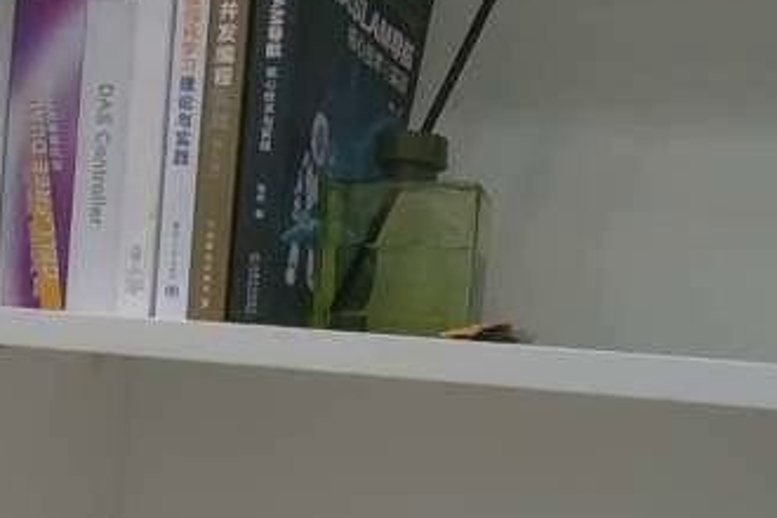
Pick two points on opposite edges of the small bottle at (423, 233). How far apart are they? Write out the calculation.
Actual size ≈ 9.0 cm
Opposite edges: (322, 225), (486, 239)
Size in the image = √((486 − 322)² + (239 − 225)²) = 165 px
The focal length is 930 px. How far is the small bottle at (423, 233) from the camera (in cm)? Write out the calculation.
Depth = focal length × actual size ÷ size in the image = 930 × 9.0 ÷ 165 = 50.7 cm
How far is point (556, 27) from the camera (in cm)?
60.0
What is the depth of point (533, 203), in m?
0.605
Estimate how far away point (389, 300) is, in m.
0.506
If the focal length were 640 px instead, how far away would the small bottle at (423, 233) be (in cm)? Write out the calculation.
Depth = focal length × actual size ÷ size in the image = 640 × 9.0 ÷ 165 = 34.9 cm
